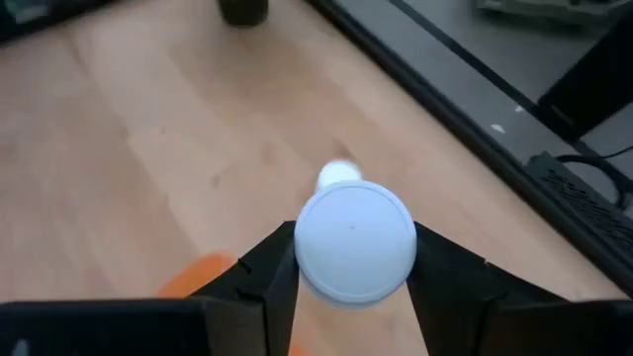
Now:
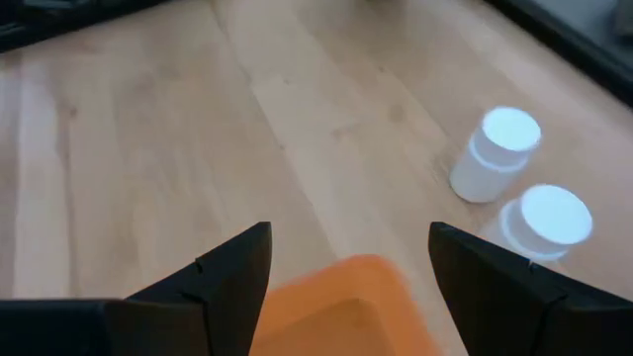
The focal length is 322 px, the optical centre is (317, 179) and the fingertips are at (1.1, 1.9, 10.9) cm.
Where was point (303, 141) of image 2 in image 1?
[184, 189]
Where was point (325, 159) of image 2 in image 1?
[207, 204]
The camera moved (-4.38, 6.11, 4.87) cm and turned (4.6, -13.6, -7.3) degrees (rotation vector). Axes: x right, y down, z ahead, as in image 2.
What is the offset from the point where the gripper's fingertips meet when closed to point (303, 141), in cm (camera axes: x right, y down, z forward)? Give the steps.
Match in image 1: (184, 189)
Lens distortion: small
With the camera's turn undone = (184, 189) rotated by (-4.6, 13.6, 7.3) degrees = (265, 202)
Shift in y = 202 − 141 = 61 px
Pixels from centre = 202 − 179 = 23 px
Depth = (focal length × move down − pixels from centre × move ahead) / shift = (322 × 6.11 − 23 × 4.87) / 61 = (1967.42 − 112.01) / 61 = 1855.41 / 61 = 30.4 cm
Right of the camera = (x − centre x) × depth / focal length = (303 − 317) × 30.4 / 322 = -1.3 cm
Down from the camera = (y − centre y) × depth / focal length = (141 − 179) × 30.4 / 322 = -3.6 cm
Offset = (right, down, depth) − fingertips = (-1.3, -3.6, 30.4) − (1.1, 1.9, 10.9) = (-2.4, -5.5, 19.5) cm
Between the fingers? no
